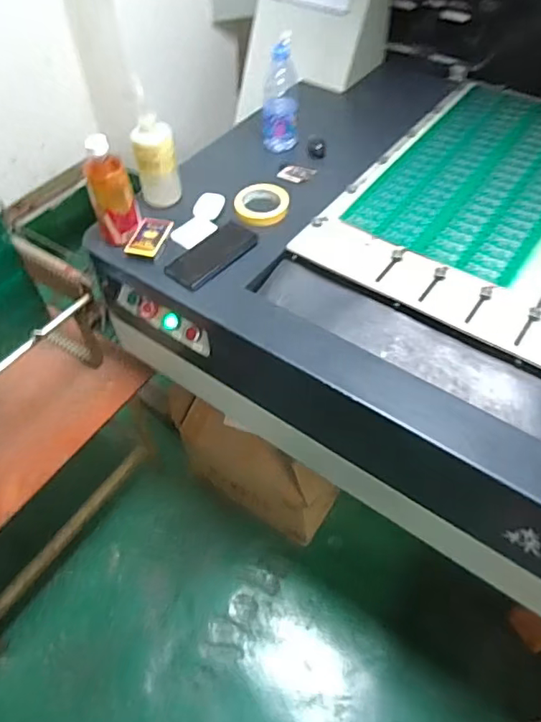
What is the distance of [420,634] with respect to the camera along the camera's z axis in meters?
1.334

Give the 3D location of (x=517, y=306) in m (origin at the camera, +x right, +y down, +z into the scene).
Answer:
(0.388, -0.085, 0.858)

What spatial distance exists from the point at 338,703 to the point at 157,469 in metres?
0.770

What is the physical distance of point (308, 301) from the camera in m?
0.914

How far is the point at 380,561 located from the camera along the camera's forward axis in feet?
4.701

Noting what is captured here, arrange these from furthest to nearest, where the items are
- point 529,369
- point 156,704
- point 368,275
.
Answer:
point 156,704, point 368,275, point 529,369

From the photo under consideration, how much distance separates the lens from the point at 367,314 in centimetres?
89.3

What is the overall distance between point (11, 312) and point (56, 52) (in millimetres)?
1151

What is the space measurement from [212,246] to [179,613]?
1000 mm

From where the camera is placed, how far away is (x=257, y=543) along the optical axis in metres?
1.565

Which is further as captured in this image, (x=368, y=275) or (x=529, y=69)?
(x=529, y=69)

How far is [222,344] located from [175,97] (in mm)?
1317

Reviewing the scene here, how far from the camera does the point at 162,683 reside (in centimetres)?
130.5

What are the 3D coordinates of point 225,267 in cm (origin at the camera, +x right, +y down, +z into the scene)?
(-7.9, -16.4, 96.1)

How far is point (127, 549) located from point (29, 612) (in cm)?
28.1

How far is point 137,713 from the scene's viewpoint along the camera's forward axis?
126.3 centimetres

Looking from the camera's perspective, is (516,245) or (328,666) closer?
(516,245)

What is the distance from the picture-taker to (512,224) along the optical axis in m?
0.990

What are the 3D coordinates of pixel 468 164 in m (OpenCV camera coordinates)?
(0.401, -0.397, 1.107)

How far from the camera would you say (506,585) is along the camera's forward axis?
0.905 metres

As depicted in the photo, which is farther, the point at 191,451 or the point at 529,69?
the point at 529,69

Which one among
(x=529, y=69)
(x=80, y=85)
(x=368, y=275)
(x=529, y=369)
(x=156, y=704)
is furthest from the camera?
(x=80, y=85)

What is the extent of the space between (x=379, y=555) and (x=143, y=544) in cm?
65.4
